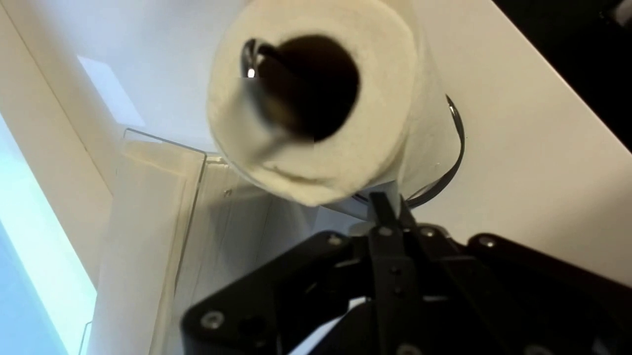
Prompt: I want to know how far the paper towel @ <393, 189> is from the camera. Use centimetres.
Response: 16.1

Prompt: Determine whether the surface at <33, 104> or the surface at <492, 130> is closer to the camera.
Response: surface at <492, 130>

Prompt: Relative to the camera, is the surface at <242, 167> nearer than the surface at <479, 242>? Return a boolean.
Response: False

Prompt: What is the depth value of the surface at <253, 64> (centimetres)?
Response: 11.7

